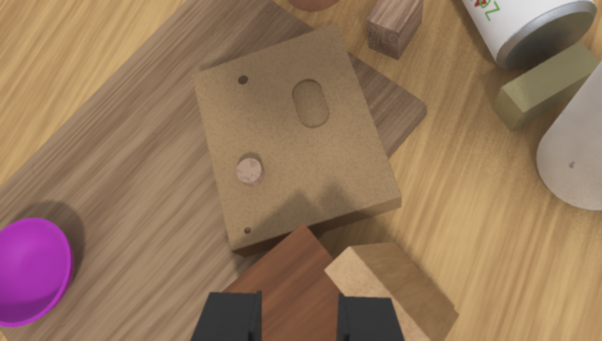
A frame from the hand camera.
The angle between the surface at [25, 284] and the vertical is 90 degrees.
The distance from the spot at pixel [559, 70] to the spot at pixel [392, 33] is 11.3 cm.
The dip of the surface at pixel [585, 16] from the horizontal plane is 90 degrees.
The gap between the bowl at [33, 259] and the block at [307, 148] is 11.8 cm.
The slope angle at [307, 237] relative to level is 0 degrees.
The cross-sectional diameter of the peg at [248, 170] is 1.7 cm.
